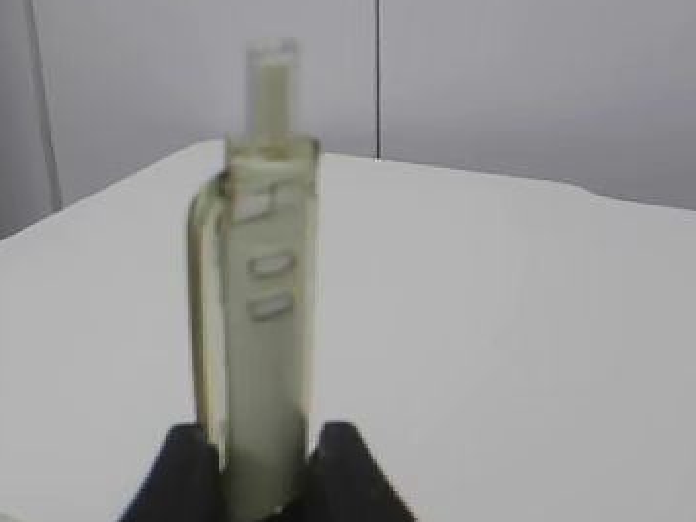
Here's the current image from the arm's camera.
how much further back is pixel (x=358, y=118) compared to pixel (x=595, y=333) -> It's 453 mm farther away.
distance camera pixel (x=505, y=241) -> Close to 768 mm.
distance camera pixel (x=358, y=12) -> Depth: 1029 mm.
